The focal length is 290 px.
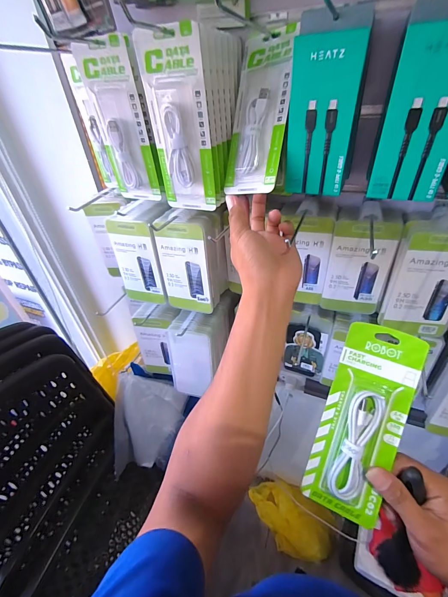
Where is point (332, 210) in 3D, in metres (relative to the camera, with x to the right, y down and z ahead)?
(0.171, -0.138, 0.457)

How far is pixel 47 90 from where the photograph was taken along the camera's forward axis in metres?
0.628

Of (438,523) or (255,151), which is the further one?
(255,151)

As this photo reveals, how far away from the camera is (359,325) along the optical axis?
12.99 inches

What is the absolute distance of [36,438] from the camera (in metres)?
0.719

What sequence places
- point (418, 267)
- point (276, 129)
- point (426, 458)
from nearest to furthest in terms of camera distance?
point (276, 129) → point (418, 267) → point (426, 458)

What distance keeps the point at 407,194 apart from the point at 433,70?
0.114 m

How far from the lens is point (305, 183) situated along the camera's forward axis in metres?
0.372

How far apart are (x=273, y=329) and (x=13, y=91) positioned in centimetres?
72.3

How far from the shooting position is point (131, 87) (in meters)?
0.364

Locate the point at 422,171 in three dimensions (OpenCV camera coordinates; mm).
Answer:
(218, -139, 318)

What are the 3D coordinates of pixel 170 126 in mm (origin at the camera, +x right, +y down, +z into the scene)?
(-64, -208, 351)

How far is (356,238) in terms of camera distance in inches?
16.78

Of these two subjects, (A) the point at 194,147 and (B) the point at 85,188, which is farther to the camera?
(B) the point at 85,188

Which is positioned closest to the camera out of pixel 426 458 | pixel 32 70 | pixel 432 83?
pixel 432 83

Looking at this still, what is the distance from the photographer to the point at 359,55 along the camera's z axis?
0.906 feet

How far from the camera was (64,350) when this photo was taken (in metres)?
0.764

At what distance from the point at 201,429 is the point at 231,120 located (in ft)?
1.311

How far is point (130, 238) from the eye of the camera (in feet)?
1.624

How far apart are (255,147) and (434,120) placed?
187 millimetres

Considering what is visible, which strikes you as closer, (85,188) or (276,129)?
(276,129)

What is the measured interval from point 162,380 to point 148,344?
21.8 cm

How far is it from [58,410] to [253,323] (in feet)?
2.248
